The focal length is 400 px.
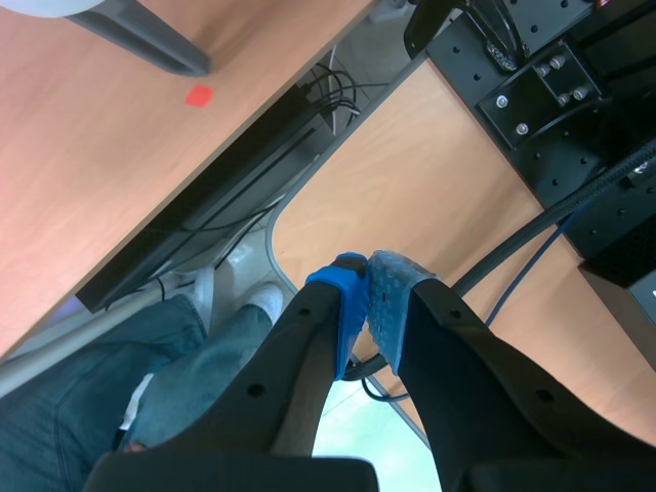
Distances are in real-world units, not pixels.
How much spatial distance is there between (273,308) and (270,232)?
798 mm

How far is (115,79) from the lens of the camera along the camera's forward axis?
398mm

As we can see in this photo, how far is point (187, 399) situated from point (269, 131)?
0.51 m

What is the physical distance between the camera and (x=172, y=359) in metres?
1.07

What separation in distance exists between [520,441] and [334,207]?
13.31 inches

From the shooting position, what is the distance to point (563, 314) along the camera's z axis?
0.40 meters

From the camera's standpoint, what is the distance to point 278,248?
0.41 metres

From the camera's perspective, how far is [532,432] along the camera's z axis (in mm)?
61

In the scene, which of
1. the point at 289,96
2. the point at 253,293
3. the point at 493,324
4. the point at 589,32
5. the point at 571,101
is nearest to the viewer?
the point at 589,32

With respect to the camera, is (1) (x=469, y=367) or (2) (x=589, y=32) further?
(2) (x=589, y=32)

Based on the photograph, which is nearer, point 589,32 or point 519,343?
point 589,32

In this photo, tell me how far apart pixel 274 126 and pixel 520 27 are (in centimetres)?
31.2

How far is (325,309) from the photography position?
0.309 feet

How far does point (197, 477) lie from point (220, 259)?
3.909 feet

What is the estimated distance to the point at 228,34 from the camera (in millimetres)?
382

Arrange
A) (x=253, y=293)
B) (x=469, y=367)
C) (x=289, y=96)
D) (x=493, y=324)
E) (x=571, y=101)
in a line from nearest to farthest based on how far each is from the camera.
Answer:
(x=469, y=367) < (x=571, y=101) < (x=493, y=324) < (x=289, y=96) < (x=253, y=293)

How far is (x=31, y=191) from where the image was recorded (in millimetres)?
430

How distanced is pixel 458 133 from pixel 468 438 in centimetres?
33.8

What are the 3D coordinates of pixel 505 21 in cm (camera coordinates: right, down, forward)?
(13.9, -18.7, 31.8)

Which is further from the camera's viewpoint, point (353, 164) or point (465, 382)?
point (353, 164)

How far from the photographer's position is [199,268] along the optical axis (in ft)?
3.92

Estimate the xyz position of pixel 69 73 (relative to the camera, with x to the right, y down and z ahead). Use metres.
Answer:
(-0.263, -0.183, 0.400)

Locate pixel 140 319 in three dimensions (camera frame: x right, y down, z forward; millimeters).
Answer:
(-481, 163, 1012)
